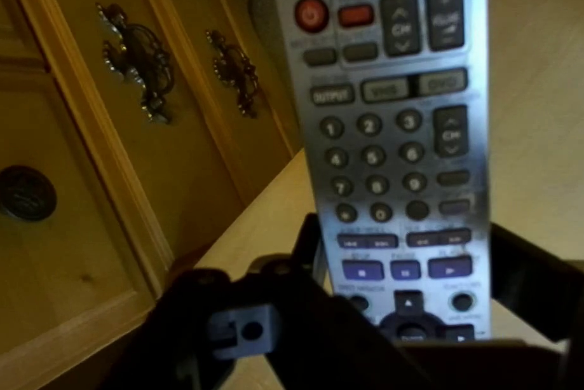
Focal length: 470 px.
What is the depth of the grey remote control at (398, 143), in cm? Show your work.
Real size ~ 5.1 cm
Edge pixels: (304, 145), (488, 142)
Size in pixels = sqrt((488 - 304)**2 + (145 - 142)**2) = 184 px
Distance from the camera = focal length * real size / size in pixels = 470 * 5.1 / 184 = 13.0 cm
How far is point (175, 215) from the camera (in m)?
0.361
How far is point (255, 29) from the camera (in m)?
0.625
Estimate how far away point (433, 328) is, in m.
0.154
